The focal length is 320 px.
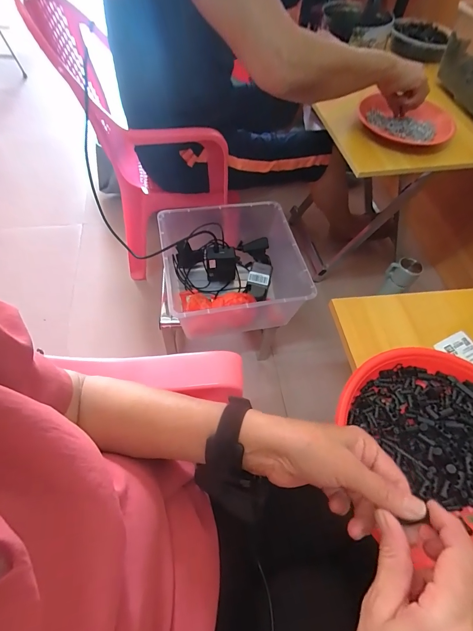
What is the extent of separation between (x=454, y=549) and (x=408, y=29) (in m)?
1.23

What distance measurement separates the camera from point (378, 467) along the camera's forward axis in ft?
0.86

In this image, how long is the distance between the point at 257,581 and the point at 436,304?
16.74 inches

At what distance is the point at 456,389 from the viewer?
396 millimetres

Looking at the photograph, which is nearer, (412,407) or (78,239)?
(412,407)

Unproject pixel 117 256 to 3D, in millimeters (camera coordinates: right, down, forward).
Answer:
(-474, -236, 1275)

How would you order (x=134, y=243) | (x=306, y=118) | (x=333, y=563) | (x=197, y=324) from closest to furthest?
(x=333, y=563)
(x=197, y=324)
(x=134, y=243)
(x=306, y=118)

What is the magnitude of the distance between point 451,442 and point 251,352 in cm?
66.3

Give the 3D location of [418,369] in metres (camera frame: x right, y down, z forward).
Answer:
(0.232, 0.069, 0.409)

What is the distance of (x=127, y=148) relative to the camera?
2.779 ft

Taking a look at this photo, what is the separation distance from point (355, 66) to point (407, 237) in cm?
76.9

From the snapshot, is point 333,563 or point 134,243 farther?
point 134,243

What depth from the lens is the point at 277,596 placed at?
1.102 feet

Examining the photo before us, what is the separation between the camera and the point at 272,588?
34.1 centimetres

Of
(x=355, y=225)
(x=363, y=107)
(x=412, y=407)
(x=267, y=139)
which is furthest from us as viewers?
(x=355, y=225)

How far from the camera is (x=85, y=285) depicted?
1424mm

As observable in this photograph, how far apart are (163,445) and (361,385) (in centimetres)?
23.8

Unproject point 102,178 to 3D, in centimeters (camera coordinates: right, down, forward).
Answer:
(-50.3, -51.1, 120.3)

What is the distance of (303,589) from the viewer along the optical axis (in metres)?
0.34

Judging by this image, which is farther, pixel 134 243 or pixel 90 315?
pixel 90 315

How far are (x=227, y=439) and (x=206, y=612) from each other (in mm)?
140

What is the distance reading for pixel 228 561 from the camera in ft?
1.17

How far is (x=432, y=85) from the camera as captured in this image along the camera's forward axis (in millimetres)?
856
